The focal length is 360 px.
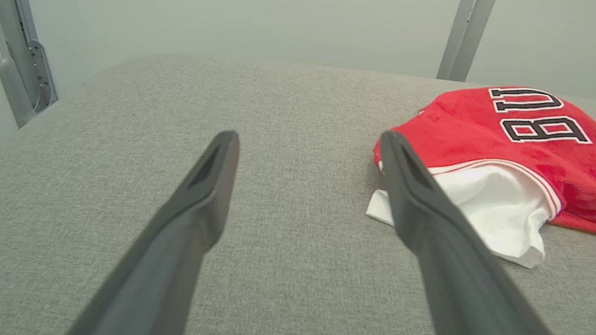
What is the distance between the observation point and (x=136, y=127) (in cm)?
34.1

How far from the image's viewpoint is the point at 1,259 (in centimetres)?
22.7

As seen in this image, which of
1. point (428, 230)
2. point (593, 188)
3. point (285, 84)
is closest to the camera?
point (428, 230)

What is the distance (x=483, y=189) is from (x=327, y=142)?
0.456 feet

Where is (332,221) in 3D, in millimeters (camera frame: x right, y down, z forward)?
(25, 39, 270)

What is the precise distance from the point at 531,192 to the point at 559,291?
6.9cm

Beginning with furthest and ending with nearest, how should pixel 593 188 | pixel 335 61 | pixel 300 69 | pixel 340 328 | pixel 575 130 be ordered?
pixel 335 61 > pixel 300 69 > pixel 575 130 > pixel 593 188 > pixel 340 328

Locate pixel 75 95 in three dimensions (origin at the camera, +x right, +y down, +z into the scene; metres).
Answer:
(-0.264, -0.085, 0.407)

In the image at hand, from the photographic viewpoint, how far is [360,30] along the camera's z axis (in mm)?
769

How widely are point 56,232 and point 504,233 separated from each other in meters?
0.315

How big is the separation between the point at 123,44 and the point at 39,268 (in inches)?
28.53

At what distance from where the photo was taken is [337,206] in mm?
281

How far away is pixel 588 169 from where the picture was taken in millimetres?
292

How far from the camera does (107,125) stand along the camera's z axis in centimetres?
34.4

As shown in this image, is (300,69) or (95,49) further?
(95,49)

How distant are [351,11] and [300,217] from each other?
0.619 metres

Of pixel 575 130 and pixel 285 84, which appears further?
pixel 285 84

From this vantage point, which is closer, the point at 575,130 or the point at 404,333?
the point at 404,333

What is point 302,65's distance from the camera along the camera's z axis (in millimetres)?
512

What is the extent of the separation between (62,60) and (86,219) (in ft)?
2.555

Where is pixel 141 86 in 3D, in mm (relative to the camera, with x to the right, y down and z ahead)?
(-189, -97, 416)

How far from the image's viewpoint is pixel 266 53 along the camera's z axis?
0.806 meters

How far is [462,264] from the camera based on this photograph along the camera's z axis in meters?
0.068
